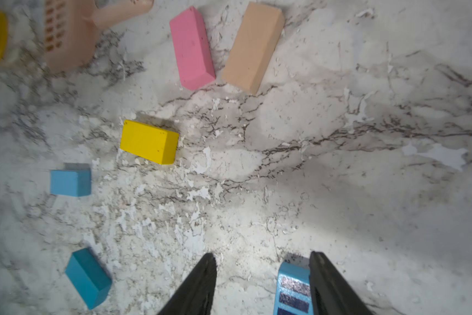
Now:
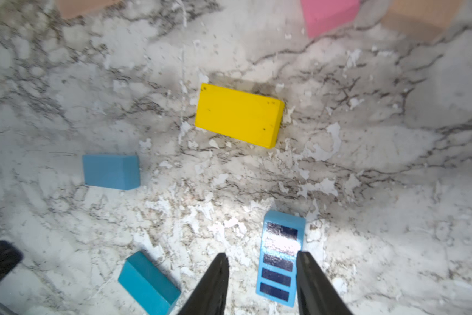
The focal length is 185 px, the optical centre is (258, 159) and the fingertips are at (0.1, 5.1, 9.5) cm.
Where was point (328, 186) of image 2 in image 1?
[204, 192]
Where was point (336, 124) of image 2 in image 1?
[208, 148]
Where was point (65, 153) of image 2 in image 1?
[44, 169]
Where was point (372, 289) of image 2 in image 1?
[233, 273]
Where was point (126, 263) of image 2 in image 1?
[72, 258]
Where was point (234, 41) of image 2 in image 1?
[151, 91]
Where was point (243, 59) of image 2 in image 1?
[156, 103]
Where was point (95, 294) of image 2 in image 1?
[51, 288]
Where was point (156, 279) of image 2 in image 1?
[94, 271]
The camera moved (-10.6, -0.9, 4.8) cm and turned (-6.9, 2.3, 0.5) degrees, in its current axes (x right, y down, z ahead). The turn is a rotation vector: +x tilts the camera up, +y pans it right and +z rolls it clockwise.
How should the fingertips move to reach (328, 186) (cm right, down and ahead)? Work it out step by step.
Match in image 1: (204, 192)
Lens distortion: small
Without the rotation = (204, 192) rotated by (6.9, -2.3, -0.5) degrees = (197, 170)
Disparity in x = 197 - 328 = -131 px
Pixels from centre = 197 - 258 = -61 px
Depth = (focal length * move right - pixels from centre * move ahead) / disparity = (185 * (-10.6) - (-61) * 4.8) / (-131) = (-1961 - (-292.8)) / (-131) = -1668.2 / (-131) = 12.7 cm
Right of the camera: about 4.8 cm
Down from the camera: about 1.7 cm
Offset = (right, down, depth) - fingertips = (4.8, 1.7, 12.7) - (0.1, 5.1, 9.5) = (4.7, -3.4, 3.2) cm
Is that point where the fingertips would close? no
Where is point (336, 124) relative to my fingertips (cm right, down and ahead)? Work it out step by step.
Match in image 1: (208, 148)
Lens distortion: small
Without the rotation = (208, 148) rotated by (6.9, -2.3, -0.5) degrees = (199, 126)
Disparity in x = 199 - 336 = -137 px
Pixels from centre = 199 - 258 = -59 px
Depth = (focal length * move right - pixels from centre * move ahead) / disparity = (185 * (-10.6) - (-59) * 4.8) / (-137) = (-1961 - (-283.2)) / (-137) = -1677.8 / (-137) = 12.2 cm
Right of the camera = (x - centre x) * depth / focal length = (336 - 258) * 12.2 / 185 = 5.1 cm
Down from the camera = (y - centre y) * depth / focal length = (124 - 159) * 12.2 / 185 = -2.3 cm
Offset = (right, down, depth) - fingertips = (5.1, -2.3, 12.2) - (0.1, 5.1, 9.5) = (5.0, -7.4, 2.7) cm
Is that point where the fingertips would close? no
